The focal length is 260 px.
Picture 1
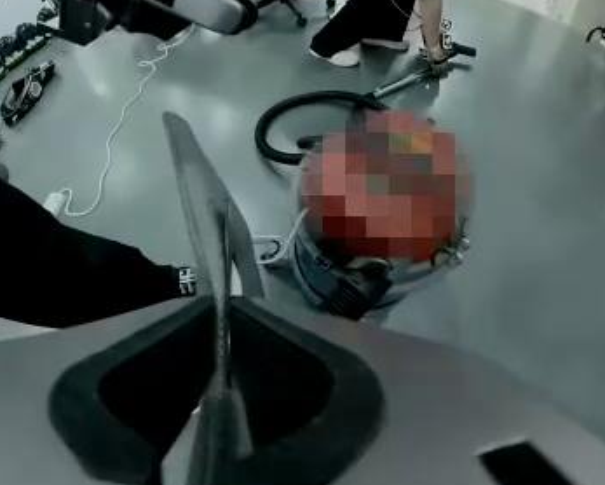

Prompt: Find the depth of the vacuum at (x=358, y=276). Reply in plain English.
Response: Around 36.8 cm.

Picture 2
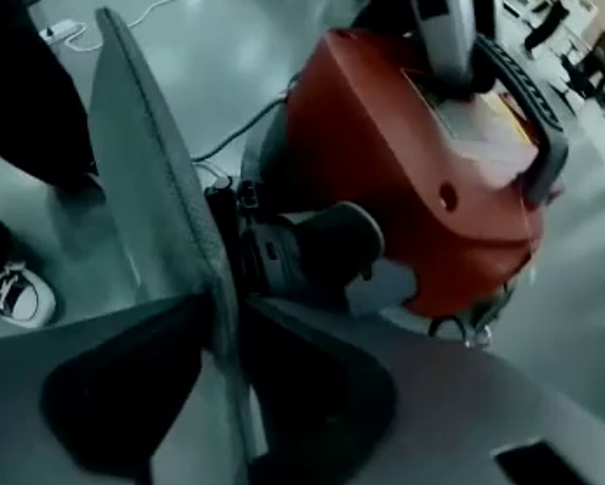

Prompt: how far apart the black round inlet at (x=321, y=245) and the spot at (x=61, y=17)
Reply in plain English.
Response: It comes to 138.7 cm.

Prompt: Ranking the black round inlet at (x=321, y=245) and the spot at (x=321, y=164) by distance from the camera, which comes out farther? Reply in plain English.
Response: The spot at (x=321, y=164) sits farther back.

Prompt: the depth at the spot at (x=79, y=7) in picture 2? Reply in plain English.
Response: Maybe 56.6 cm.

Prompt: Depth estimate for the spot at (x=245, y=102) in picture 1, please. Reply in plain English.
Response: About 104.5 cm from the camera.

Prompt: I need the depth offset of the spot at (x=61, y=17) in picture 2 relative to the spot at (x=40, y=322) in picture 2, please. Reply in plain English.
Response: Around 17.5 cm, I think.

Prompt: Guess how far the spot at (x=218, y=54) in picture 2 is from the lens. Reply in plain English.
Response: It's about 68.9 cm away.

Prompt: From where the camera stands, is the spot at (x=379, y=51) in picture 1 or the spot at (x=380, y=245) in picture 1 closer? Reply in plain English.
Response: The spot at (x=380, y=245) in picture 1 is closest.

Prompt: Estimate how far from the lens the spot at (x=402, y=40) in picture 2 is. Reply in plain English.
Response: Somewhere near 18.0 cm.

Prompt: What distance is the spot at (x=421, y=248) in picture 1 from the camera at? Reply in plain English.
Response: Approximately 37.6 cm.

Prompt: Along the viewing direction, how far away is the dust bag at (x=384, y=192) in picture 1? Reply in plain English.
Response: The depth is 36.7 cm.

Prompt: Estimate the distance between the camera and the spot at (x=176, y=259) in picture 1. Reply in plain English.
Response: Approximately 77.9 cm.

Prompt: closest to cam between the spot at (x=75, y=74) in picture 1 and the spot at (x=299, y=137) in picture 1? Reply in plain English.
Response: The spot at (x=299, y=137) in picture 1 is closer to the camera.

